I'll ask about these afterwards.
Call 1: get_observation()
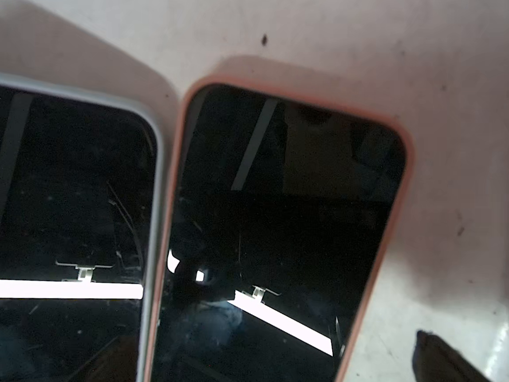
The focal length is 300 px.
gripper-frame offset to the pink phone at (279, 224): Right by 0.2 centimetres, up by 2.7 centimetres, forward by 3.2 centimetres
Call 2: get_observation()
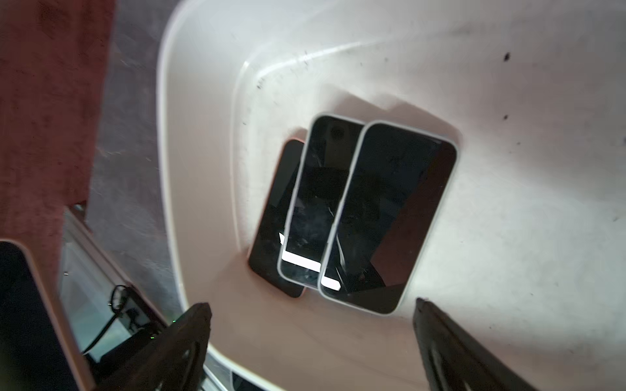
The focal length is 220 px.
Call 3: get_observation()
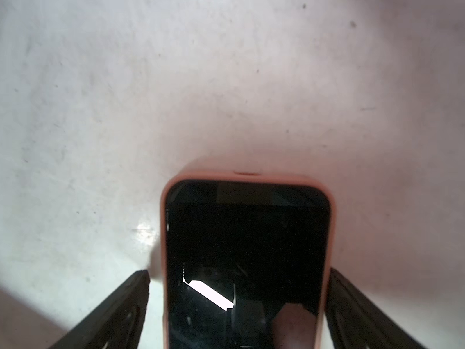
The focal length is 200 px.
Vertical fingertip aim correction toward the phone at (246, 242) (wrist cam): Up
